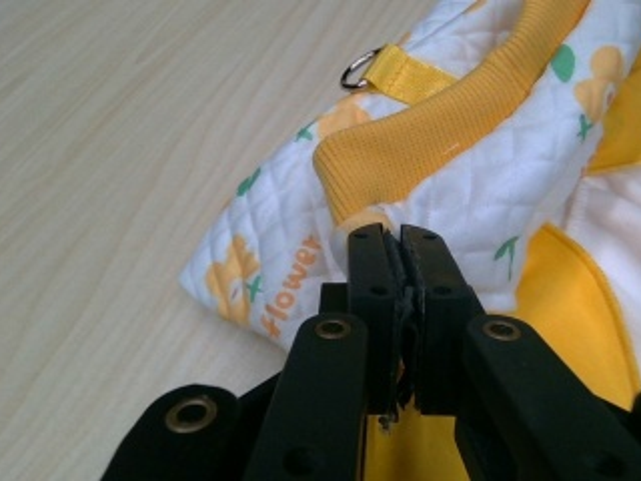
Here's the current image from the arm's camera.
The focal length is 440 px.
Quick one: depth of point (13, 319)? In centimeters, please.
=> The depth is 19.0 cm.
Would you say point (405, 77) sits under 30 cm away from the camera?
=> Yes
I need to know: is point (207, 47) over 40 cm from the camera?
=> No
